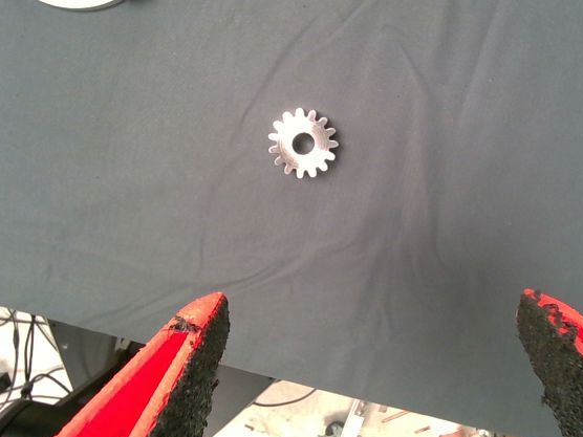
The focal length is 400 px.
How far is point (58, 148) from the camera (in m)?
0.315
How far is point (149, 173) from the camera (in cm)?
32.2
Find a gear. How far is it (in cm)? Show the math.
Pixel: (297, 125)
Opposite edges: (303, 110), (303, 175)
Size in the image = 175 - 110 = 65 px
Physical size ≈ 4.7 cm
Distance = focal length * physical size / size in the image = 400 * 4.7 / 65 = 28.9 cm
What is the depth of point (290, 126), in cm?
29.4
